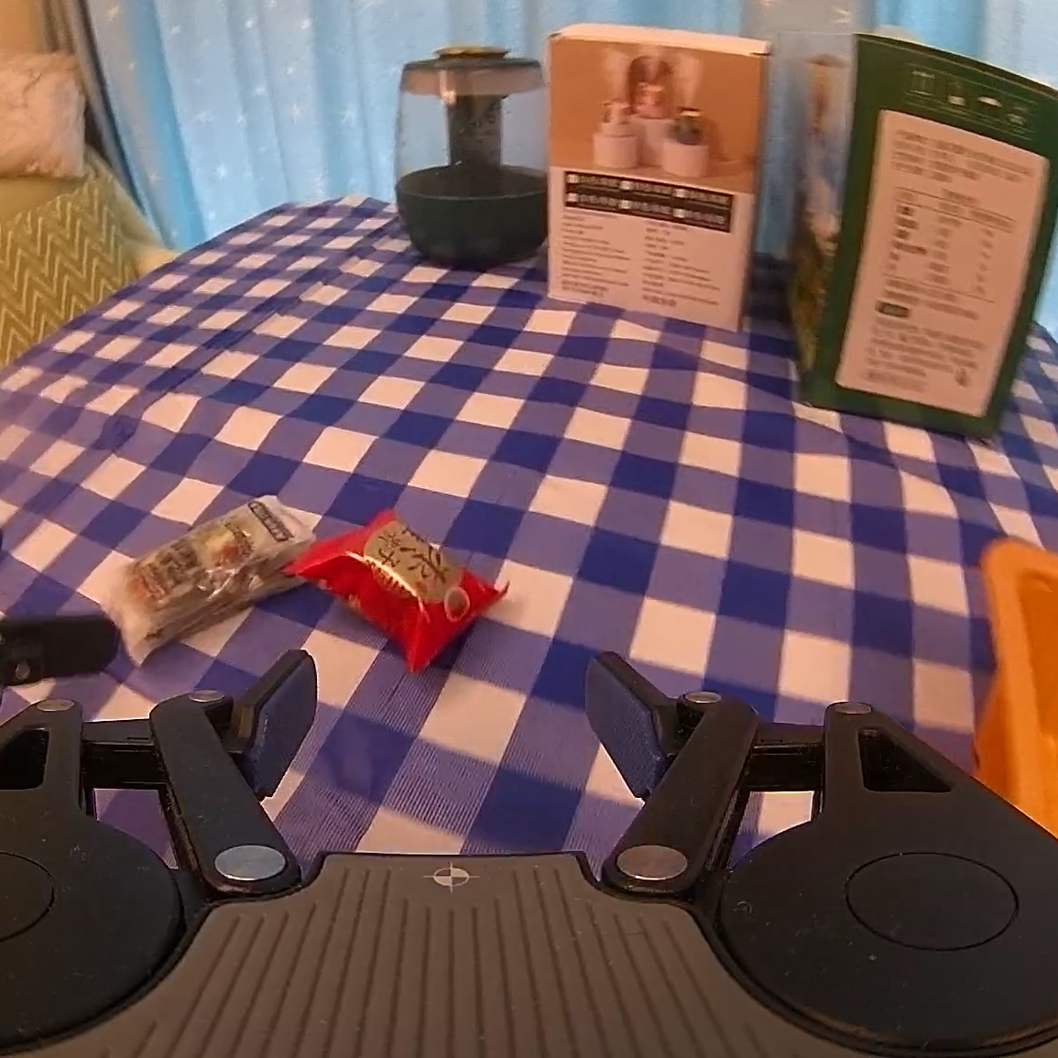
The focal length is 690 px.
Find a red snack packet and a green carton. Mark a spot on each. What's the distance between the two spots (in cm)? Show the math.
Red snack packet: at (387, 572), depth ≈ 22.8 cm
Green carton: at (932, 158), depth ≈ 23.0 cm
Gap across the image ≈ 30.5 cm
Depth gap = 23.0 - 22.8 = 0.2 cm
Total distance = sqrt(gap across the image^2 + depth gap^2) = sqrt(30.5^2 + 0.2^2) = 30.5 cm
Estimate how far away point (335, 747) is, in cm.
21.1
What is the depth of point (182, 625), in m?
0.240
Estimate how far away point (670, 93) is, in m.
0.334
